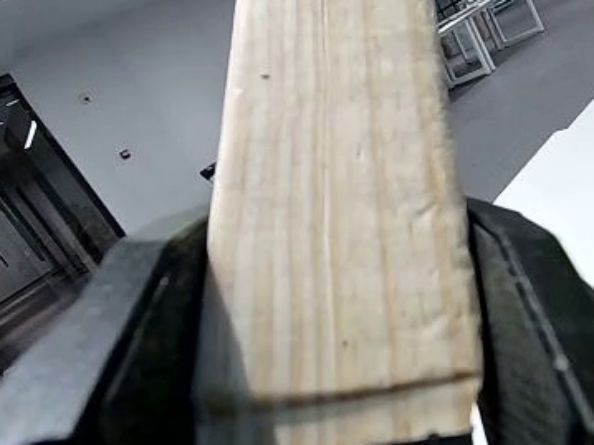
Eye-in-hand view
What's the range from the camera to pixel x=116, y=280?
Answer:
2.7 in
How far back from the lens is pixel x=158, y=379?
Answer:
2.6 in
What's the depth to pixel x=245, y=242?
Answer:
3.1 in
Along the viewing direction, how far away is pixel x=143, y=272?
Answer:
2.7 in
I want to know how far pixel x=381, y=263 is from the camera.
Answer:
2.9 in
